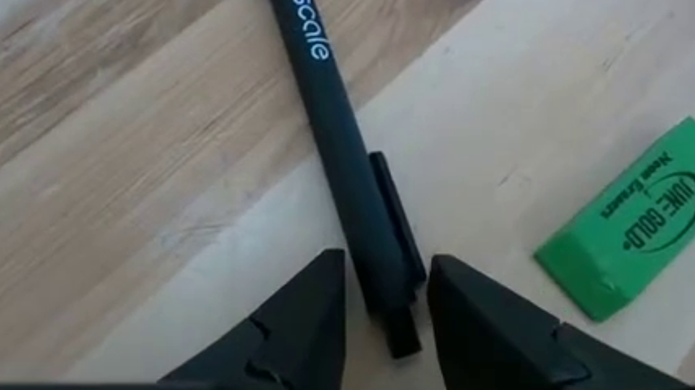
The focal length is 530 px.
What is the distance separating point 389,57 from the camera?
0.126 m

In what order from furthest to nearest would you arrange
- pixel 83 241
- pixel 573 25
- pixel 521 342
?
pixel 573 25, pixel 83 241, pixel 521 342

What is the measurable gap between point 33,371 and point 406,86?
10.0cm

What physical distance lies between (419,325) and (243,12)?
0.274 ft

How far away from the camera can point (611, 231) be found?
11.2cm

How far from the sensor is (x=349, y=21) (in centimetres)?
12.7

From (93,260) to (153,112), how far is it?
3.5cm

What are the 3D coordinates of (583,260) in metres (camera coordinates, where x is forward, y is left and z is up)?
(0.111, -0.049, -0.014)

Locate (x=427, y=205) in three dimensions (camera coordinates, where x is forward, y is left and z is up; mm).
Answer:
(117, -18, -2)

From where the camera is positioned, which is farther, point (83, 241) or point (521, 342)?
point (83, 241)

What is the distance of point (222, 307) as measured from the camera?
10.9cm

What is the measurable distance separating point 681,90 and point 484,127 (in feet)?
0.168

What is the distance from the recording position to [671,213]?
0.373 feet

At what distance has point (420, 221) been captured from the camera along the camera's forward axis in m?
0.116

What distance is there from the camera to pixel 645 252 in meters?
0.111

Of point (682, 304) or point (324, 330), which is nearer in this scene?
point (324, 330)

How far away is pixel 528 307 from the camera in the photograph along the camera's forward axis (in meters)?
0.080
